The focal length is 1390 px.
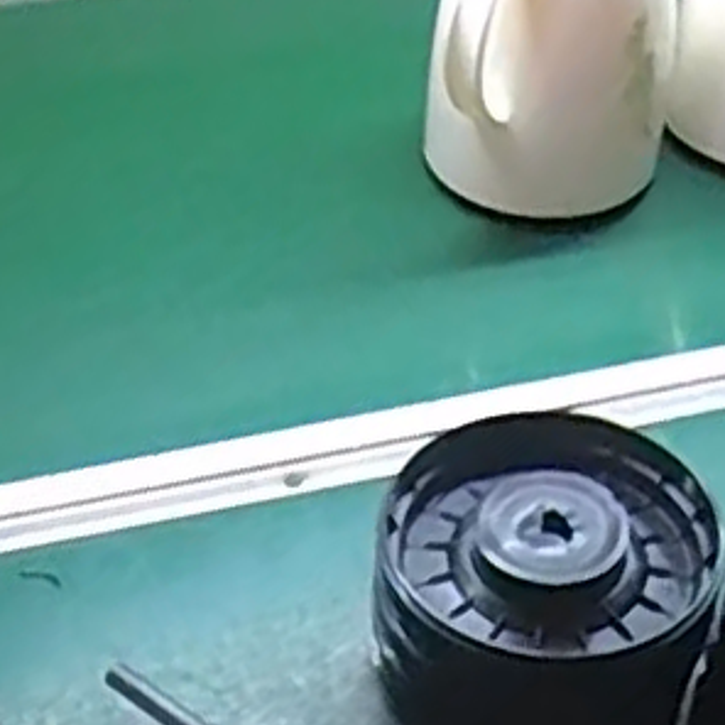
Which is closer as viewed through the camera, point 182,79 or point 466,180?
point 466,180

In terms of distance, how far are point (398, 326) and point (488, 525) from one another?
228 mm

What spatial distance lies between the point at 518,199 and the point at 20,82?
1.045 feet

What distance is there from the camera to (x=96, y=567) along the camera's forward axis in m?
0.669

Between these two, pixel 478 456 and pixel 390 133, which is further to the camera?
pixel 390 133

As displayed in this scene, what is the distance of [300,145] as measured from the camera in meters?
0.898

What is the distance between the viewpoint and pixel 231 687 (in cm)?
62.1

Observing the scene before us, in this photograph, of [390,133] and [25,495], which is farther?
[390,133]

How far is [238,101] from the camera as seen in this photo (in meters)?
0.919

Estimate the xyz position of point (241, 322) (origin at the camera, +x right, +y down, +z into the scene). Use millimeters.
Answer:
(-68, -22, 788)

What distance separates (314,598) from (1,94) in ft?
1.324

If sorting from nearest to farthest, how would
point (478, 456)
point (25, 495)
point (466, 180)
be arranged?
point (478, 456)
point (25, 495)
point (466, 180)

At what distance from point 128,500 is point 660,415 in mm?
284

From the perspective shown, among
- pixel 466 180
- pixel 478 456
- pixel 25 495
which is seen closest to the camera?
pixel 478 456

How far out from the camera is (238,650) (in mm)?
642

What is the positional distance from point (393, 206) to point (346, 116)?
98mm

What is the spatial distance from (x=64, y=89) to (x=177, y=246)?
0.139 metres

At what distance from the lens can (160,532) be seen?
26.99 inches

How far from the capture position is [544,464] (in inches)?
23.89

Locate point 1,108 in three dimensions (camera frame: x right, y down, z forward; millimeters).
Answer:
(-222, -155, 867)

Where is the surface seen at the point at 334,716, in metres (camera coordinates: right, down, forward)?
(-0.013, 0.157, 0.610)

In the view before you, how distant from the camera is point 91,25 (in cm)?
94.6

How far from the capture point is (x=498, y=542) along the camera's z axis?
580 millimetres
